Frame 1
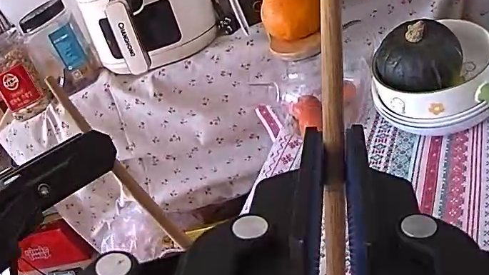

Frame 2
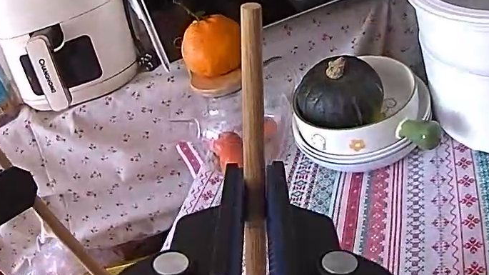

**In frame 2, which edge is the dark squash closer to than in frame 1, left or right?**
left

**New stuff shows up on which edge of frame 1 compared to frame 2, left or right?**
left

